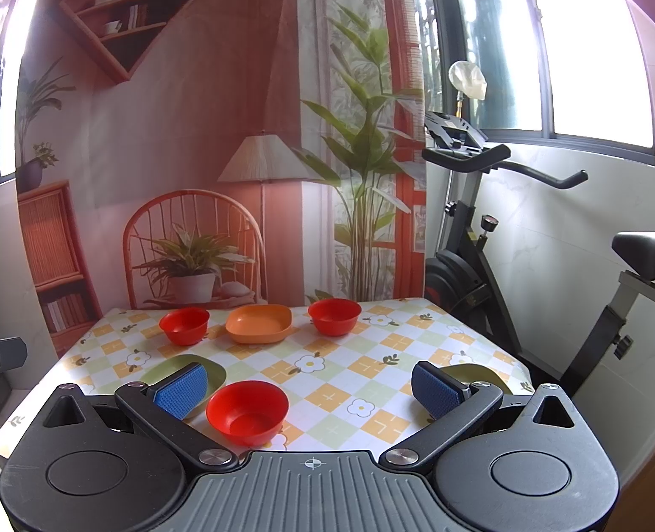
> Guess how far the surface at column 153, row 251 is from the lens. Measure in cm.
79.2cm
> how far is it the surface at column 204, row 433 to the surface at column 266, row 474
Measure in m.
0.438m
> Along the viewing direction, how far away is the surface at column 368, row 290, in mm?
990mm
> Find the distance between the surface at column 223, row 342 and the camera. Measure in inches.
25.4in
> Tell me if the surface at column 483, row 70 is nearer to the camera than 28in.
No
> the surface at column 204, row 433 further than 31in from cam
No
